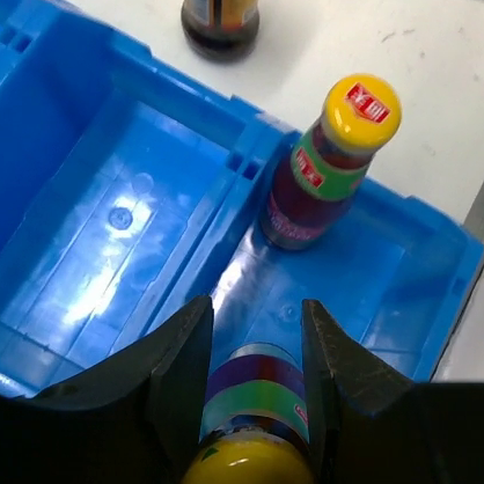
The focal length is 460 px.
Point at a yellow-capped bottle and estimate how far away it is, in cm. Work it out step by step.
Location: (316, 184)
Edges: (299, 141), (360, 183)
Size in the image = sqrt((360 - 299)**2 + (183 - 141)**2) = 74 px
Physical size ~ 3.7 cm
Depth = focal length * physical size / size in the image = 460 * 3.7 / 74 = 23.0 cm
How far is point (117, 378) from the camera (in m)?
0.082
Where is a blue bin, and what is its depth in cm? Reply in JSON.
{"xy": [89, 187], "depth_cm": 35.9}
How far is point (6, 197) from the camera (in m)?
0.313
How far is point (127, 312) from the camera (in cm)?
34.6
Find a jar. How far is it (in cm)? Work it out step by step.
Location: (220, 21)
Edges: (181, 17), (258, 17)
Size in the image = 258 - 181 = 77 px
Physical size ~ 6.2 cm
Depth = focal length * physical size / size in the image = 460 * 6.2 / 77 = 37.0 cm
